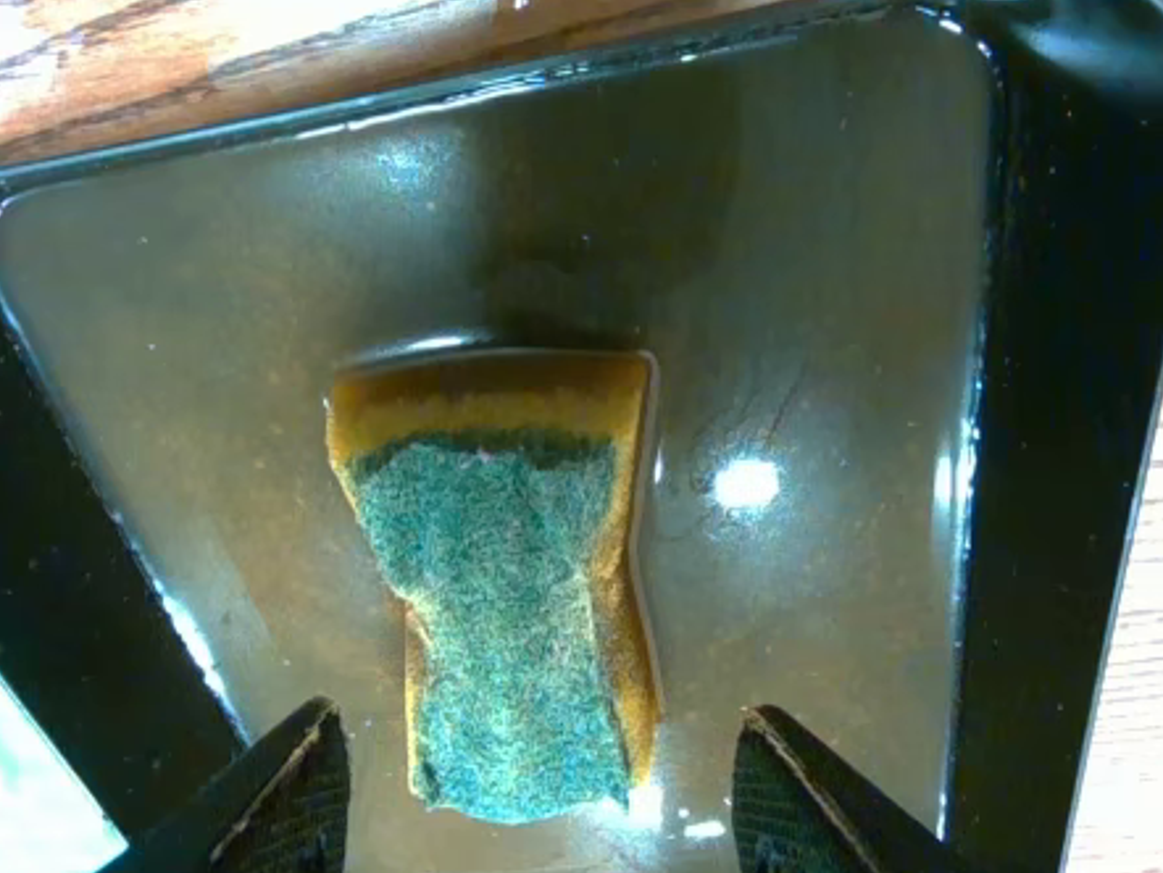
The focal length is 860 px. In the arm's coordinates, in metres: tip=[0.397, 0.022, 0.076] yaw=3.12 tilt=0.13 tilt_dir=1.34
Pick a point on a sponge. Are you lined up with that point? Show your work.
Sponge: at (482, 440)
Spot straight below the gripper: (546, 485)
Gap right in the image ≈ -0.010 m
Gap up in the image ≈ 0.006 m
Image right, in the arm's axes = (cos(yaw), sin(yaw)) = (cos(3.12), sin(3.12)) = (-1.000, 0.022)
Image up, in the arm's axes = (-sin(yaw), cos(yaw)) = (-0.022, -1.000)
Move = gap right × image right + gap up × image up = -0.010 × (-1.000, 0.022) + 0.006 × (-0.022, -1.000) = (0.010, -0.006) m
Goal = tip + move = (0.397, 0.022) + (0.010, -0.006) = (0.407, 0.016) m
Distance to move = √(0.010² + (-0.006)²) = 0.012 m
Lined up (within 0.02 m)? 0.012 < 0.02, so yes
